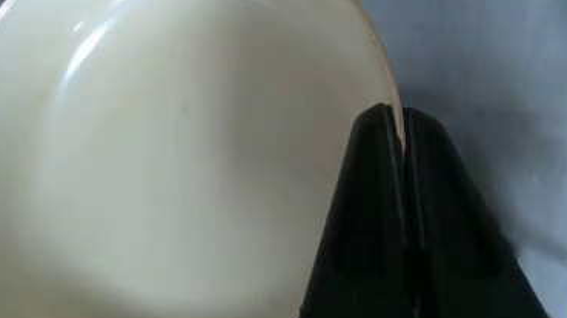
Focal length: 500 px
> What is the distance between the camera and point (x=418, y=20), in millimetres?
868 millimetres
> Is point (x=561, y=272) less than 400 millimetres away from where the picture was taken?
no
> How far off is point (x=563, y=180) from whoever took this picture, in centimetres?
79.0 centimetres
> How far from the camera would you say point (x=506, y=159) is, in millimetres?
830 millimetres
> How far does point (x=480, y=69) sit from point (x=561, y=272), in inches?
14.9 inches
